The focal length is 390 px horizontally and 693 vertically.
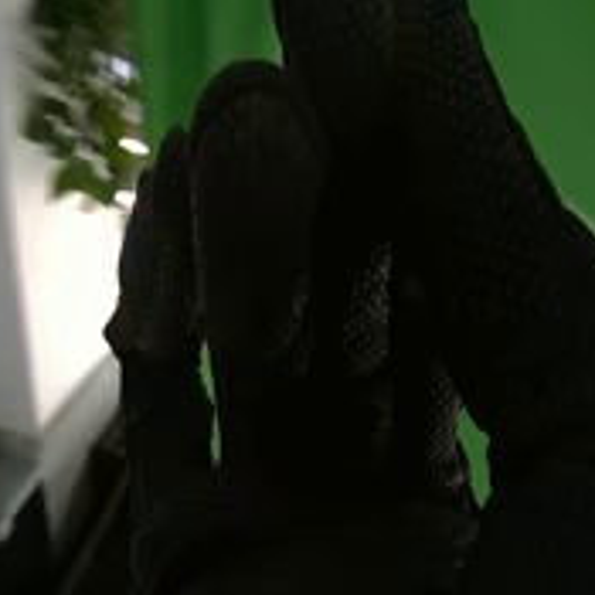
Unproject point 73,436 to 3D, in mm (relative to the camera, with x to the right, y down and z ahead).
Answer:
(-1735, 605, 2957)

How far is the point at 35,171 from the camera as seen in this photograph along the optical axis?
2362 mm

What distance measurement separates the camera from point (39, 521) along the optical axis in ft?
9.086

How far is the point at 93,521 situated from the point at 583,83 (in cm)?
363.0

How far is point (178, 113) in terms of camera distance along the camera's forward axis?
124.0 cm

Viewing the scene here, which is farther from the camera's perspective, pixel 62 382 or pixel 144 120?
pixel 62 382

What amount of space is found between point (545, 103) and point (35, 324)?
2877 mm

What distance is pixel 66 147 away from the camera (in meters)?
2.383

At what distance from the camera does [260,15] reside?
1.154 m

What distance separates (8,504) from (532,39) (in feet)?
10.525

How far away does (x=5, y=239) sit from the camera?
2.331 metres

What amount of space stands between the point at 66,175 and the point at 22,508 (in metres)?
1.337

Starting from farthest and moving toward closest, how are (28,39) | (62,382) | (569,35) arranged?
(62,382)
(28,39)
(569,35)

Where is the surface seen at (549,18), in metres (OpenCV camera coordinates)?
(0.661, -0.412, 0.990)

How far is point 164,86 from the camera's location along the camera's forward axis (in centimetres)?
122.6

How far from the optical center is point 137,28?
1.196 m

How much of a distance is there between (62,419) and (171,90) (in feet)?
7.484

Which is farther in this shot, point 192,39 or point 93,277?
point 93,277

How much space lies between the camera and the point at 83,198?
2590 millimetres

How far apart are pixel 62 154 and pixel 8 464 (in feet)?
4.441

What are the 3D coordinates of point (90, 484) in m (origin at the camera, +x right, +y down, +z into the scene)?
(-1.713, 0.867, 3.172)

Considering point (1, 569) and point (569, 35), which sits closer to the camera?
point (569, 35)

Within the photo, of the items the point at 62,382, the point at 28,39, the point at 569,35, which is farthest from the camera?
the point at 62,382
